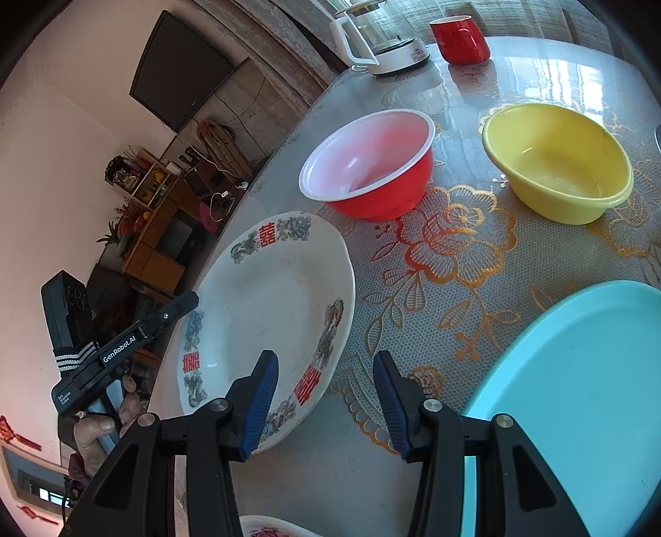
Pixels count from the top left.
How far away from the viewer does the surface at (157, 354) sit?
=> About 220.9 cm.
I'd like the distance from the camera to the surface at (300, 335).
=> About 19.7 cm.
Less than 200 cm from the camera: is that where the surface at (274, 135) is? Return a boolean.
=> True
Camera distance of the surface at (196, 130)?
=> About 145.2 cm.
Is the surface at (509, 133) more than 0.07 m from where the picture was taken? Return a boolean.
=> True
